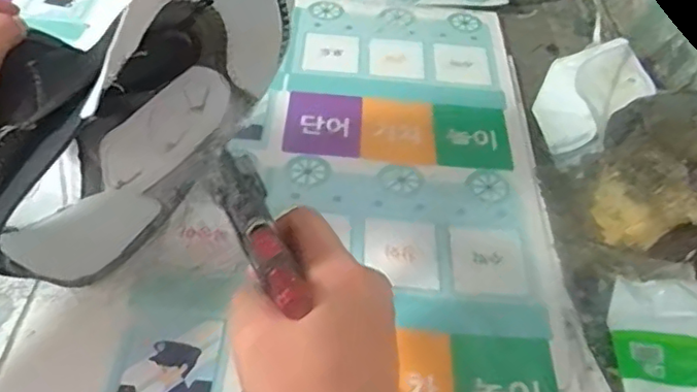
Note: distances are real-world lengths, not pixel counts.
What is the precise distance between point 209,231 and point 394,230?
0.152 m

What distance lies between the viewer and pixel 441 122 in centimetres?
61.3

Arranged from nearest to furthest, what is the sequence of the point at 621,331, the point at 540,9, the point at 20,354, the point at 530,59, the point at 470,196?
the point at 20,354
the point at 621,331
the point at 470,196
the point at 530,59
the point at 540,9

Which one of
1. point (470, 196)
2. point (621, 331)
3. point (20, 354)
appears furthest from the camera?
point (470, 196)

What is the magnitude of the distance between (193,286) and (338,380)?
0.213 meters

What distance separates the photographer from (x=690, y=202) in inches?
17.17

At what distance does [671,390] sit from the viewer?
437mm

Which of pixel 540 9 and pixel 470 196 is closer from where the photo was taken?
pixel 470 196

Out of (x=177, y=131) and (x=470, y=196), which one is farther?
(x=470, y=196)

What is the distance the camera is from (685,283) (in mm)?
494

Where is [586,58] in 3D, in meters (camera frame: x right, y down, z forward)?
(0.240, -0.139, 0.623)

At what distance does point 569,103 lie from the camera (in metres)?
0.611

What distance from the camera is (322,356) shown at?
27.6cm

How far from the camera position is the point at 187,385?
1.343ft

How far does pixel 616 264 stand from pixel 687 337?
0.073 metres

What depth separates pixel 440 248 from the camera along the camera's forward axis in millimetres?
507

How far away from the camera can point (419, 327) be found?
1.483 ft

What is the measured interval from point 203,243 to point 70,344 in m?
0.119

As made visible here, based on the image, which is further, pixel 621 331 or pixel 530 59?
pixel 530 59

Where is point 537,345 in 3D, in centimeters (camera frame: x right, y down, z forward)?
(13.9, 11.0, 45.4)

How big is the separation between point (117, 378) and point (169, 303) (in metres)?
0.062

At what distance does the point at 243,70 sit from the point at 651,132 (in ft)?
0.986

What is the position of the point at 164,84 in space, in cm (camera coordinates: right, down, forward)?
(-13.6, -8.3, 45.5)
